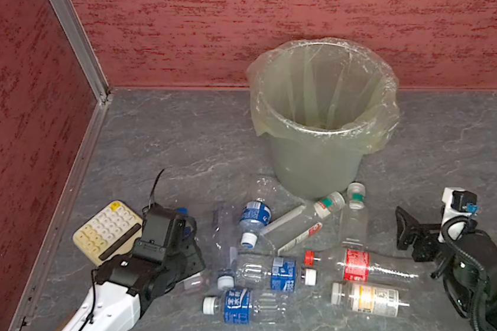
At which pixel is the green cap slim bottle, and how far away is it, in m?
(299, 220), 0.967 m
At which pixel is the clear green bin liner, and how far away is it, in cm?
(346, 90), 98.0 cm
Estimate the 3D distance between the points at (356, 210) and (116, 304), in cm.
56.9
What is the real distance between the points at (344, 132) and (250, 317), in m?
0.39
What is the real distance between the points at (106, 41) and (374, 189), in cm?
80.7
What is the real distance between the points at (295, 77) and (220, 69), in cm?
31.7
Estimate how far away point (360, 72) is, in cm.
92.9
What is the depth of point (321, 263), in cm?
89.4
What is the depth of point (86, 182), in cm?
105.1
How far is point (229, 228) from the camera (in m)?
0.94
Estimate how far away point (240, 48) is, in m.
1.15
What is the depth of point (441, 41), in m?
1.14
